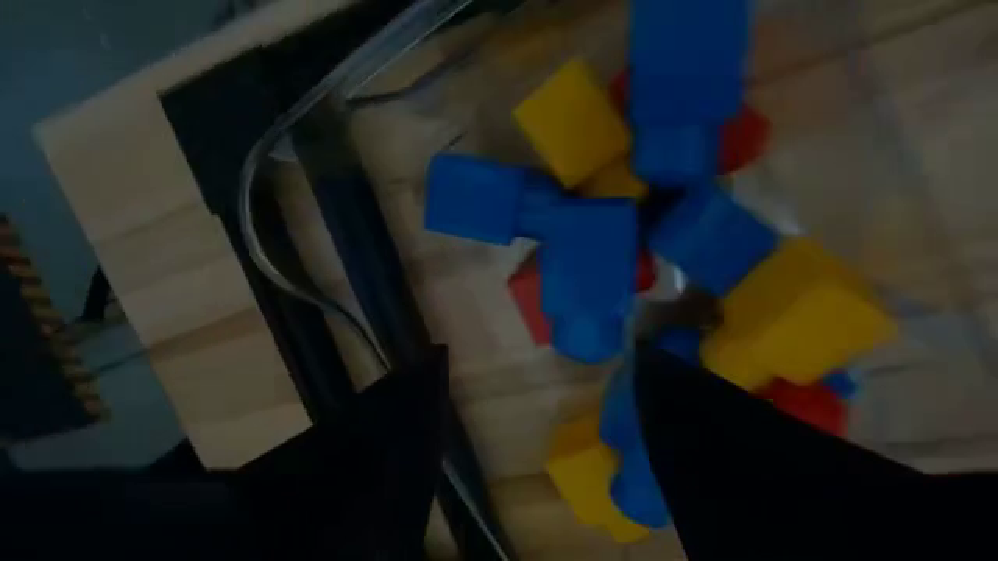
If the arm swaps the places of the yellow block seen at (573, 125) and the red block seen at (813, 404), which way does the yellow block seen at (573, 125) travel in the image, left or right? right
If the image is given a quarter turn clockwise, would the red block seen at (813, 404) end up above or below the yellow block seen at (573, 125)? below
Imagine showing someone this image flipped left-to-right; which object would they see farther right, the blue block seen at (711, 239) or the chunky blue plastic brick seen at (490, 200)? the chunky blue plastic brick
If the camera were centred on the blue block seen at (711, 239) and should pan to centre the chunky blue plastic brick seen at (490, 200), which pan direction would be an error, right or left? right
